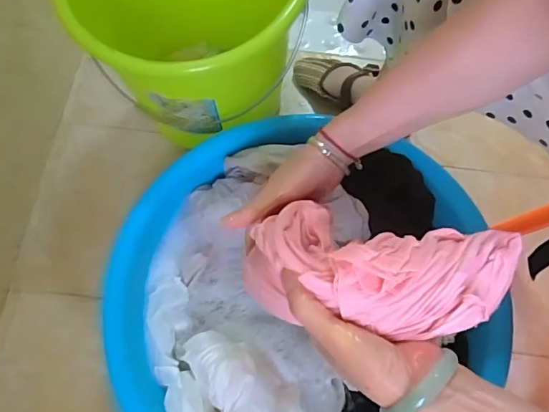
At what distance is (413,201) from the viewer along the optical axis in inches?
24.99

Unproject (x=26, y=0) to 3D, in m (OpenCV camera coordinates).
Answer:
(-0.376, -0.312, 0.713)

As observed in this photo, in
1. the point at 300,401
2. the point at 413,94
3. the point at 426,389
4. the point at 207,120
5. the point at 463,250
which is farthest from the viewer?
the point at 207,120

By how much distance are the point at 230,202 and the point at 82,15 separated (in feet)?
1.23

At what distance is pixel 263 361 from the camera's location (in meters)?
0.61

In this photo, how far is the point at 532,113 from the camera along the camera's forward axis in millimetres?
474

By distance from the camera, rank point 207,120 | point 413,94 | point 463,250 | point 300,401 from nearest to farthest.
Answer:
point 463,250
point 413,94
point 300,401
point 207,120

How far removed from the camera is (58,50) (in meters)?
0.80

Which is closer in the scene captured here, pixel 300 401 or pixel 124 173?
pixel 300 401

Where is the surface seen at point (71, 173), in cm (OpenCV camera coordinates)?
(-34.6, -5.7, 80.2)

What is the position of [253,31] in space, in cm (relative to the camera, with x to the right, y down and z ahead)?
(-3.8, -30.7, 81.4)

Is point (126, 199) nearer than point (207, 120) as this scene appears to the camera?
No

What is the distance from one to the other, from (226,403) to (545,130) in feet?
1.53

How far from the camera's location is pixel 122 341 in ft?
1.97

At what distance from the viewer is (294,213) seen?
1.344 feet

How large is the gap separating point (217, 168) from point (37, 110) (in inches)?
12.97

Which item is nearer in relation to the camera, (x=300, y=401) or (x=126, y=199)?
(x=300, y=401)

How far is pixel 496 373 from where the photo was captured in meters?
0.52

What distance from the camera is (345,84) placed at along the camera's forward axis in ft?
2.60

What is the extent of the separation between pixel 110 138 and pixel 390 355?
2.195 ft

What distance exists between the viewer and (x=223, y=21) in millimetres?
785

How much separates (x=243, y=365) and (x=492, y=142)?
57.8 cm

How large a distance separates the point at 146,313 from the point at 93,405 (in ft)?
0.61
